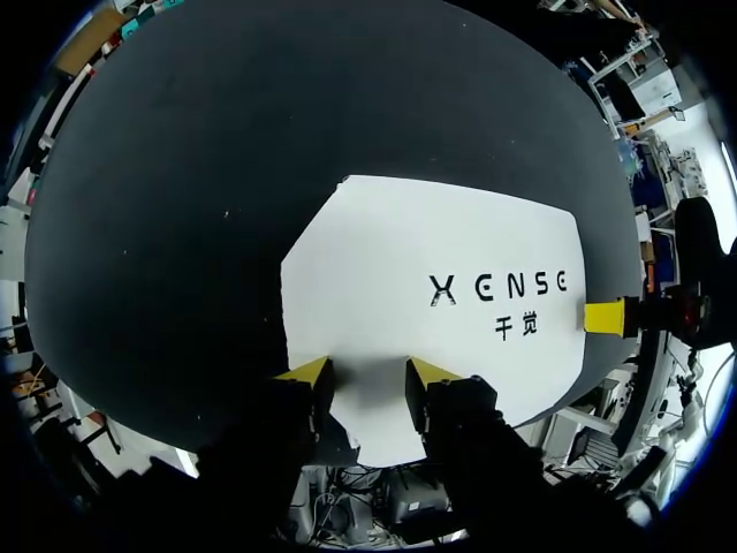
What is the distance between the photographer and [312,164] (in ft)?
0.497

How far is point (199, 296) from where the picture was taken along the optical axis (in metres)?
0.129

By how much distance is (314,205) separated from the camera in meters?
0.150

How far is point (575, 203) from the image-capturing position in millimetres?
214

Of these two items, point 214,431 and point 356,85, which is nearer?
point 214,431

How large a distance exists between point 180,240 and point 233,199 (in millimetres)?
48

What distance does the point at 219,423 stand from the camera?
0.123 metres

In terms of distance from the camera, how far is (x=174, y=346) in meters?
0.121

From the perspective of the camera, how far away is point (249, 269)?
0.453ft

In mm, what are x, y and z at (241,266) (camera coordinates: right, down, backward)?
(-81, -3, -137)

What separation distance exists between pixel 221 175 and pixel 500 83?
32.9 centimetres

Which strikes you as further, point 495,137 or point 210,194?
point 495,137

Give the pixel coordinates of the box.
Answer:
[439, 264]

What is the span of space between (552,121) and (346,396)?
1.348 feet

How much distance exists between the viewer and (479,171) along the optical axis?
18.0 cm

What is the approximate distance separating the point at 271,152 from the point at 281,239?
0.212 feet

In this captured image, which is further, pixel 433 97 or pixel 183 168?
pixel 433 97

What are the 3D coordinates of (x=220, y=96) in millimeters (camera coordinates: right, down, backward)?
(-129, -150, -138)
